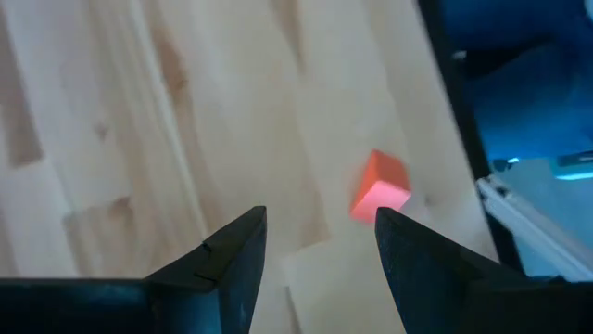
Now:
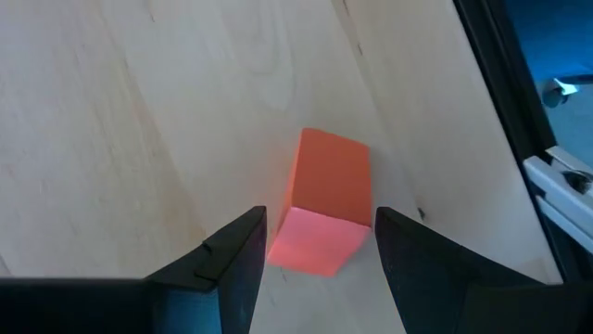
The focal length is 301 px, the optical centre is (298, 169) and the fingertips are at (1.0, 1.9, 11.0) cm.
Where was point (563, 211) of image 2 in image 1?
[496, 207]
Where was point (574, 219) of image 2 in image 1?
[501, 211]
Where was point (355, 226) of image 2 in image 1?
[404, 192]
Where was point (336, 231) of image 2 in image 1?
[394, 194]
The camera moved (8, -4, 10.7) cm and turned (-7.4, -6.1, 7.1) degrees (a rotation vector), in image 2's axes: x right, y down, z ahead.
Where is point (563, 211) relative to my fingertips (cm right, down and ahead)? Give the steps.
Match in image 1: (496, 207)
Lens distortion: small
Corrected for the turn = (496, 207) rotated by (7.4, 6.1, -7.1) degrees = (546, 141)
Disparity in y = 141 - 211 = -70 px
Pixels from centre = 141 - 169 = -28 px
Depth = (focal length * move down - pixels from centre * move ahead) / disparity = (301 * (-4) - (-28) * 10.7) / (-70) = (-1204 - (-299.6)) / (-70) = -904.4 / (-70) = 12.9 cm
Right of the camera = (x - centre x) * depth / focal length = (563 - 298) * 12.9 / 301 = 11.4 cm
Down from the camera = (y - centre y) * depth / focal length = (211 - 169) * 12.9 / 301 = 1.8 cm
Offset = (right, down, depth) - fingertips = (11.4, 1.8, 12.9) - (1.0, 1.9, 11.0) = (10.4, -0.1, 1.9) cm
Is that point where the fingertips would close? no
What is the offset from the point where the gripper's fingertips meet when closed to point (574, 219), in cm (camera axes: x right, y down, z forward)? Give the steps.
Match in image 1: (501, 211)
Lens distortion: small
Corrected for the turn = (501, 211) rotated by (7.4, 6.1, -7.1) degrees = (552, 144)
Disparity in y = 144 - 219 = -75 px
Pixels from centre = 144 - 169 = -25 px
Depth = (focal length * move down - pixels from centre * move ahead) / disparity = (301 * (-4) - (-25) * 10.7) / (-75) = (-1204 - (-267.5)) / (-75) = -936.5 / (-75) = 12.5 cm
Right of the camera = (x - centre x) * depth / focal length = (574 - 298) * 12.5 / 301 = 11.5 cm
Down from the camera = (y - centre y) * depth / focal length = (219 - 169) * 12.5 / 301 = 2.1 cm
Offset = (right, down, depth) - fingertips = (11.5, 2.1, 12.5) - (1.0, 1.9, 11.0) = (10.5, 0.2, 1.5) cm
Is that point where the fingertips would close? no
